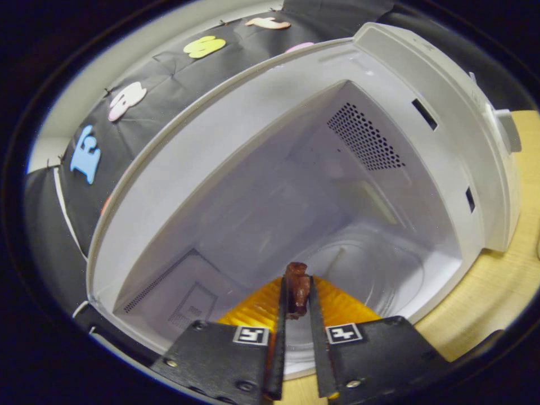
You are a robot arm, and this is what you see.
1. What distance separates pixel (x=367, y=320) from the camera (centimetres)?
About 6.3 cm.
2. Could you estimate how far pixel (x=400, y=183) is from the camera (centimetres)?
About 11.0 cm.
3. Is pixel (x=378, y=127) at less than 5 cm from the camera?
No
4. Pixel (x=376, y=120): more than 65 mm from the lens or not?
Yes
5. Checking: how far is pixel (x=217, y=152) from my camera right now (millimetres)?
Approximately 74 mm.
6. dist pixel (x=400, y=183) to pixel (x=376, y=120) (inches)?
About 2.4 in.
